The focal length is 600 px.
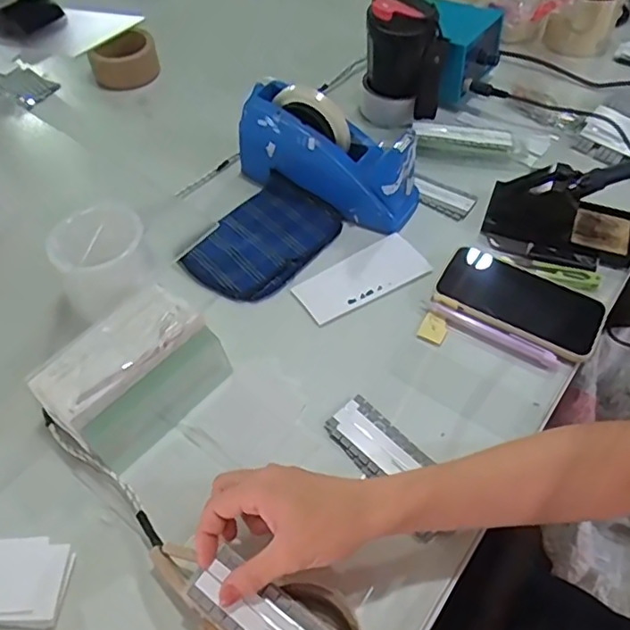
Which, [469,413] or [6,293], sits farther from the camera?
[6,293]

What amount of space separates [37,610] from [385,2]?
0.69 meters

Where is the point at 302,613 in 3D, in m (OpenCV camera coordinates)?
(-0.009, 0.203, 0.407)

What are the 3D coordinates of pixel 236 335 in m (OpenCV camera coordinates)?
(-0.077, 0.020, 0.585)

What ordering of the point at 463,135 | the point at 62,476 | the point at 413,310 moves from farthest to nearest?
the point at 463,135, the point at 413,310, the point at 62,476

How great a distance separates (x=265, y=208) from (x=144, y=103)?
276 millimetres

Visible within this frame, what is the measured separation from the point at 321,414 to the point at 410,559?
0.475 feet

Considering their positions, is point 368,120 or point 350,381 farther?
point 368,120

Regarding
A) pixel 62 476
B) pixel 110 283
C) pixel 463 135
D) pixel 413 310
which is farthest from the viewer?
pixel 463 135

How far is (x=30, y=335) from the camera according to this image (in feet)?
2.06

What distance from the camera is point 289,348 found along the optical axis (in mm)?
581

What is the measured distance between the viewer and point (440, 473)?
0.41m

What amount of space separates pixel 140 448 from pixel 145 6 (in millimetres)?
837

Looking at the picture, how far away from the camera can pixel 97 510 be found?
0.48 meters

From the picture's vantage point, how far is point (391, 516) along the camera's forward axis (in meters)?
0.40

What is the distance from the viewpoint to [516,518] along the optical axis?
42.1 cm

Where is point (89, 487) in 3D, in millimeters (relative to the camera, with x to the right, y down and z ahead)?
(-188, 144, 498)

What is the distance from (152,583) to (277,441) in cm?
15.0

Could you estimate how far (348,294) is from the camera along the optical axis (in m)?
0.62

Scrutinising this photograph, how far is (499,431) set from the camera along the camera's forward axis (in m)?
0.53

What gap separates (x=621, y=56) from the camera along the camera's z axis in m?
0.93

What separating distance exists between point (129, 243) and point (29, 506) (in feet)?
0.79

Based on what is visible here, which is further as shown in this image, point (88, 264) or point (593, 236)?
point (593, 236)
